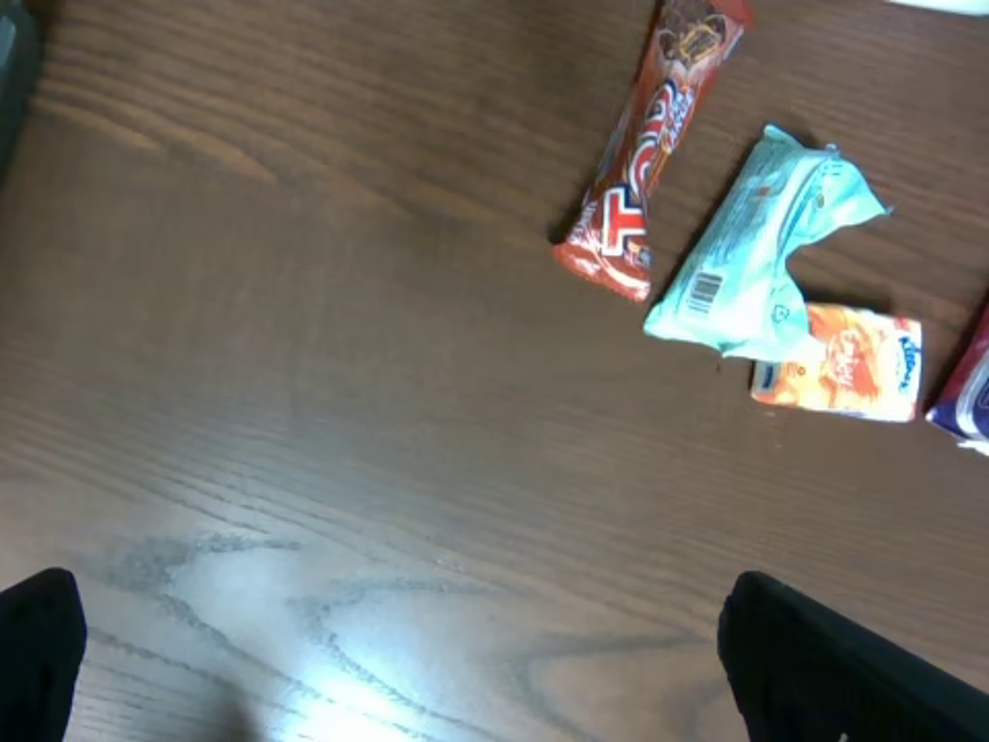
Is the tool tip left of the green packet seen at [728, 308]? Yes
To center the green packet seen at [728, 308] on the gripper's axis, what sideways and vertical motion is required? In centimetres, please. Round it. Right: 16 centimetres / down: 5 centimetres
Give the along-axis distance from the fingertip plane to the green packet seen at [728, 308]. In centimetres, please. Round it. 24 centimetres
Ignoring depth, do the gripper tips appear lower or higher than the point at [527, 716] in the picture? Higher
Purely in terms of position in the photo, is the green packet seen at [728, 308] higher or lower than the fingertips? Higher
